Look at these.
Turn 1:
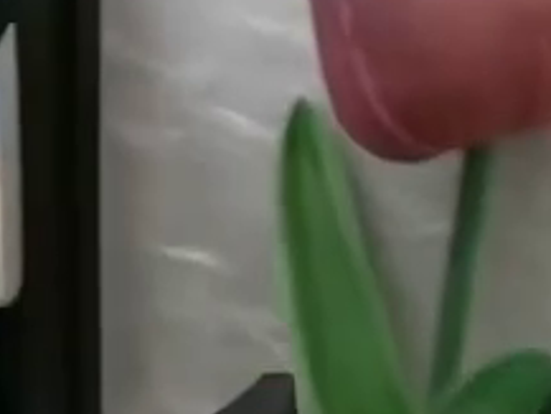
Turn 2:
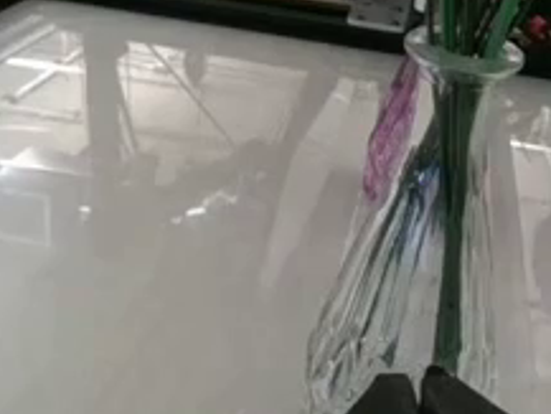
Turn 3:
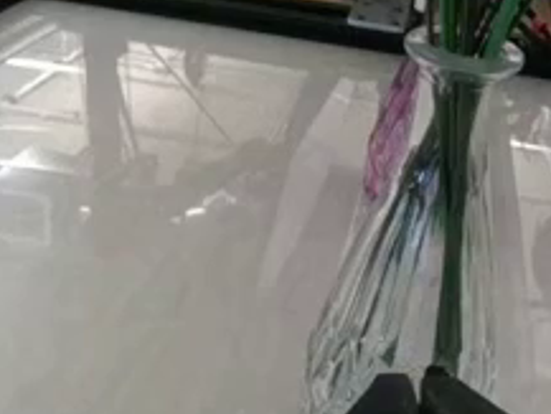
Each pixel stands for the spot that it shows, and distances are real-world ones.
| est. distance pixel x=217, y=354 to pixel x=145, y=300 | 0.050 m |
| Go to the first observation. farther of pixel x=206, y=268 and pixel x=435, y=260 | pixel x=206, y=268 |
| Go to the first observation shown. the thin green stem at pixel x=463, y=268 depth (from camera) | 0.136 m |
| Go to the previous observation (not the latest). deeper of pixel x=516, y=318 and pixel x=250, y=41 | pixel x=250, y=41 |
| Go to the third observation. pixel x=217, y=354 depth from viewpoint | 0.354 m |
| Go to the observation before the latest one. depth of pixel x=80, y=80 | 0.619 m |
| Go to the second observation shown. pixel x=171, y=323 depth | 0.369 m |
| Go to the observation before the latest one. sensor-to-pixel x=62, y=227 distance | 0.435 m |
